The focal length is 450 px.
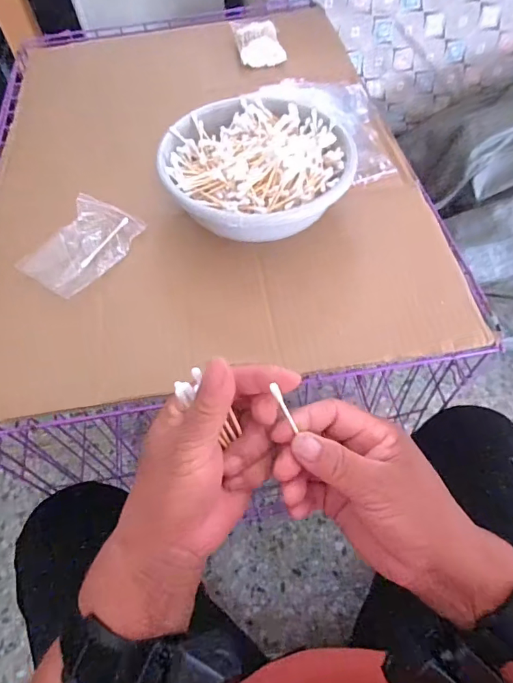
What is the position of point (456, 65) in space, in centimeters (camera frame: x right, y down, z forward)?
(39.5, -54.6, 88.5)

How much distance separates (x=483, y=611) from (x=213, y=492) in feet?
0.546

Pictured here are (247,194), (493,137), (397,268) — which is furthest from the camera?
(493,137)

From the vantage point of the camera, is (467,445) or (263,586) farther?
(263,586)

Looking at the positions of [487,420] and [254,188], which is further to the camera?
[487,420]

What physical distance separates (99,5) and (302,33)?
0.580m

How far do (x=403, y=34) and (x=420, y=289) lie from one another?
2.085 feet

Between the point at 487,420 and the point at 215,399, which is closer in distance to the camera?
the point at 215,399

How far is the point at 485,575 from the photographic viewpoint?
250mm

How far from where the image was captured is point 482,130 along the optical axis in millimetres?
787

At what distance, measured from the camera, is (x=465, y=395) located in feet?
3.333

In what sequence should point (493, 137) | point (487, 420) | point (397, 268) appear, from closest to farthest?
point (397, 268) < point (487, 420) < point (493, 137)

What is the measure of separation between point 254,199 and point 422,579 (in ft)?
1.083

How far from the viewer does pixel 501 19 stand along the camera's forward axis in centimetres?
82.4

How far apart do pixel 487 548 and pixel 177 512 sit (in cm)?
17.8

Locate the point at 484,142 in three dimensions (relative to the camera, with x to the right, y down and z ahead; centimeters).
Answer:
(39.2, -34.4, 77.3)

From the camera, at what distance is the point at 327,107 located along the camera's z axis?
571mm

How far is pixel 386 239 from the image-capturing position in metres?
0.485

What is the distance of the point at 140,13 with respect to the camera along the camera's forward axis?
1015 millimetres

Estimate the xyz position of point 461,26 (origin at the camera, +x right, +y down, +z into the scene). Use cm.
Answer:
(37.8, -58.1, 82.5)

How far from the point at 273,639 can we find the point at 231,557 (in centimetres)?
15.0

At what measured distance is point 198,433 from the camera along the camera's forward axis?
24.6 cm

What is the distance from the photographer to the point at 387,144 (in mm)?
538
